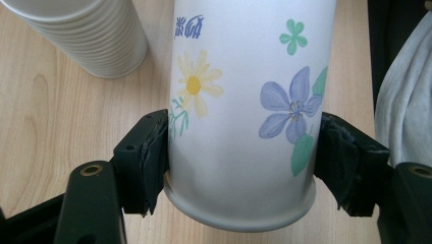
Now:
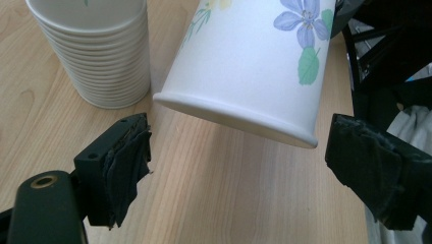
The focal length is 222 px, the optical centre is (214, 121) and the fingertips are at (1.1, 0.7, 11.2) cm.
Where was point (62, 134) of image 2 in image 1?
[83, 110]
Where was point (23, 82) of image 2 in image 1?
[31, 68]
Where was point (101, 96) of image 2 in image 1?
[105, 69]
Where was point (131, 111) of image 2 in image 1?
[137, 75]
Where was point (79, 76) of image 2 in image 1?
[79, 57]
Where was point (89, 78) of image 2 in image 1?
[88, 57]
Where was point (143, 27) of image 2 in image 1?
out of view
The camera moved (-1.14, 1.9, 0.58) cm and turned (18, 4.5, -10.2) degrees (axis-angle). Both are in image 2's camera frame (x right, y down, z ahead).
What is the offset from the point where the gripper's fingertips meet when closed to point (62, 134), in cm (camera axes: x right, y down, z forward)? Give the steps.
Same point in image 1: (83, 110)
Lens distortion: small
Corrected for the turn = (83, 110) rotated by (-18, -4.5, 10.2) degrees = (54, 155)
Parallax in y = 155 - 134 = 21 px
Pixels from centre = 155 - 121 = 34 px
Depth = (focal length * move down - pixels from centre * move ahead) / parallax = (222 * 1.9 - 34 * 0.58) / 21 = (421.8 - 19.72) / 21 = 402.08 / 21 = 19.1 cm
Right of the camera: about -13.3 cm
Down from the camera: about 1.2 cm
From the fingertips = (right, down, depth) - fingertips = (-13.3, 1.2, 19.1) - (1.1, 0.7, 11.2) = (-14.4, 0.5, 7.9) cm
Would the fingertips close on that exact spot? no
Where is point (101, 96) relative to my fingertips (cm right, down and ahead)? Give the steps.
Same point in image 1: (105, 69)
Lens distortion: small
Corrected for the turn = (105, 69) rotated by (-18, -4.5, 10.2) degrees = (92, 119)
Parallax in y = 119 - 96 = 23 px
Pixels from centre = 119 - 121 = -2 px
Depth = (focal length * move down - pixels from centre * move ahead) / parallax = (222 * 1.9 - (-2) * 0.58) / 23 = (421.8 - (-1.16)) / 23 = 422.96 / 23 = 18.4 cm
Right of the camera = (x - centre x) * depth / focal length = (101 - 214) * 18.4 / 222 = -9.4 cm
Down from the camera = (y - centre y) * depth / focal length = (96 - 121) * 18.4 / 222 = -2.1 cm
From the fingertips = (right, down, depth) - fingertips = (-9.4, -2.1, 18.4) - (1.1, 0.7, 11.2) = (-10.5, -2.8, 7.2) cm
Would the fingertips close on that exact spot? no
